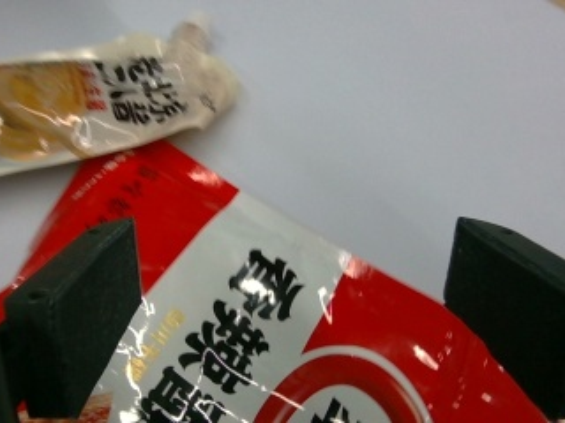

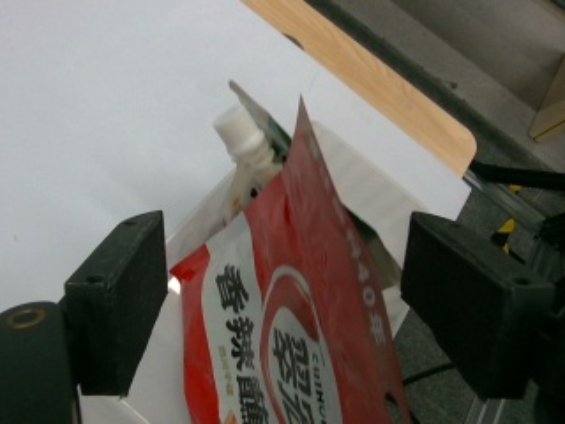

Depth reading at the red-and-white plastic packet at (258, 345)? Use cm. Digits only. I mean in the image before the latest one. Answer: 14
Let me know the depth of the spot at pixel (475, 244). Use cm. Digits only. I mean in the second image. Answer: 8
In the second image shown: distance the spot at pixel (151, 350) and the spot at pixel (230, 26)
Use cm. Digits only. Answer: 33
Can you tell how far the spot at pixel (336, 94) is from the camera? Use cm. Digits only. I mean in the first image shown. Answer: 23
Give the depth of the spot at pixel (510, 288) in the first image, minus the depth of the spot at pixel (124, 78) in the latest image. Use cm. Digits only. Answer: -26
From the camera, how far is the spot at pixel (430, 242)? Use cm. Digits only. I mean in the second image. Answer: 9
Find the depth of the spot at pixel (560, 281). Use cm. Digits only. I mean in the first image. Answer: 7
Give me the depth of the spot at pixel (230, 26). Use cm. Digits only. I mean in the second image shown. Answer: 40
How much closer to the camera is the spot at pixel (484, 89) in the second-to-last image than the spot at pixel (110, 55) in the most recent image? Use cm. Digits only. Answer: 9
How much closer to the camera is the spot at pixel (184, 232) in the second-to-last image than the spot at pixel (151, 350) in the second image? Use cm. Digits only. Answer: 12
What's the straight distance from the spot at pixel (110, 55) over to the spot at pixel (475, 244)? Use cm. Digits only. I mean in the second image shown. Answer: 36
